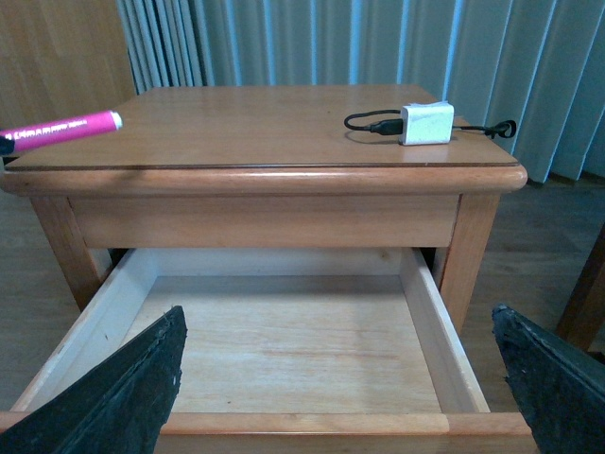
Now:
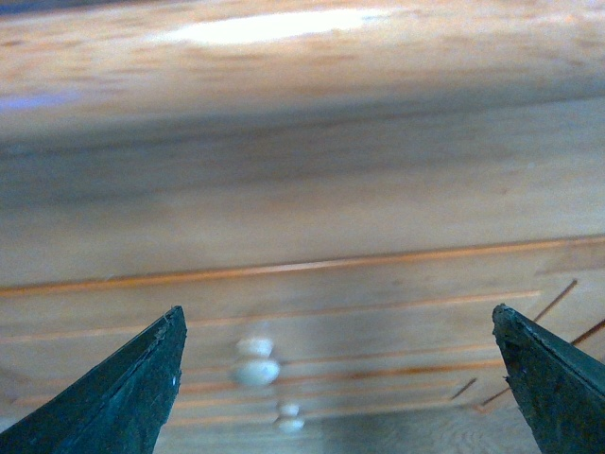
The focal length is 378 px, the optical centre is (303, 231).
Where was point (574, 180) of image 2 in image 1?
[371, 220]
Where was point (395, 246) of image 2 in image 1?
[323, 242]
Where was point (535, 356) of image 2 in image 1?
on the gripper
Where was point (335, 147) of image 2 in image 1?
[304, 201]
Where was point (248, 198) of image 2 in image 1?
[280, 215]
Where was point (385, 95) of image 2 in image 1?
[313, 188]
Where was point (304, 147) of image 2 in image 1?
[297, 200]
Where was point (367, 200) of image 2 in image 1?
[313, 220]
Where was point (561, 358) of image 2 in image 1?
on the gripper
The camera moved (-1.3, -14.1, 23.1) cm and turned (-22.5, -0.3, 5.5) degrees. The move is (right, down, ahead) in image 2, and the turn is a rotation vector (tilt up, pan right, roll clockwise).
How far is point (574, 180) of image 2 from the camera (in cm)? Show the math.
Match in image 1: (371, 220)
Lens distortion: small
Without the rotation = (371, 220) rotated by (22.5, 0.3, -5.5) degrees = (371, 54)
Parallax in x = 371 - 574 = -203 px
Pixels from centre = 371 - 303 = 68 px
Depth = (focal length * move right - pixels from centre * move ahead) / parallax = (378 * (-1.3) - 68 * 23.1) / (-203) = (-491.4 - 1570.8) / (-203) = -2062.2 / (-203) = 10.2 cm
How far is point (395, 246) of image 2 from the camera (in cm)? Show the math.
Match in image 1: (323, 242)
Lens distortion: small
Without the rotation = (323, 242) rotated by (22.5, 0.3, -5.5) degrees = (320, 85)
Parallax in y = 85 - 246 = -161 px
Pixels from centre = 85 - 231 = -146 px
Depth = (focal length * move down - pixels from centre * move ahead) / parallax = (378 * (-14.1) - (-146) * 23.1) / (-161) = (-5329.8 - (-3372.6)) / (-161) = -1957.2 / (-161) = 12.2 cm
